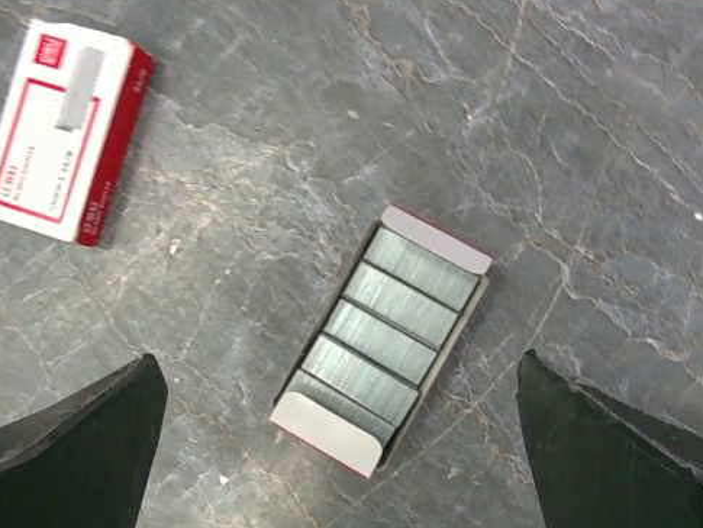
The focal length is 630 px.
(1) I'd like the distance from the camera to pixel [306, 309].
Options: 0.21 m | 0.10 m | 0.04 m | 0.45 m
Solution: 0.21 m
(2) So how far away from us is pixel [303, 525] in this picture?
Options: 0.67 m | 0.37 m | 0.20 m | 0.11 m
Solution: 0.20 m
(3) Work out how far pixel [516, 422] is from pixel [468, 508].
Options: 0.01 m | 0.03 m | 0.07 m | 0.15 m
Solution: 0.03 m
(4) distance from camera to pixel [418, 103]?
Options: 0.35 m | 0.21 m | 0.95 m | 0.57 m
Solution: 0.21 m
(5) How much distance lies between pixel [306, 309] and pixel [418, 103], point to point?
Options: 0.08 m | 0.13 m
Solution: 0.08 m
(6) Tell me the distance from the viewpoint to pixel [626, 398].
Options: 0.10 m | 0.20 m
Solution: 0.20 m
